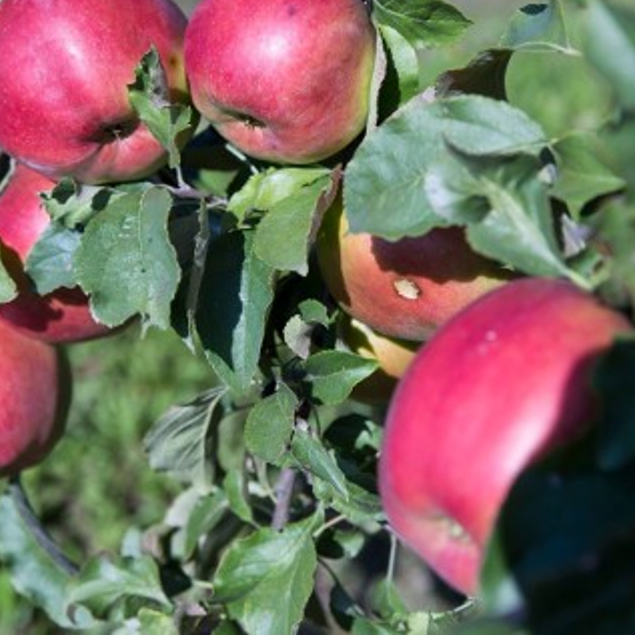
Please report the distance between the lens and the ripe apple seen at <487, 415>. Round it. 0.51 m
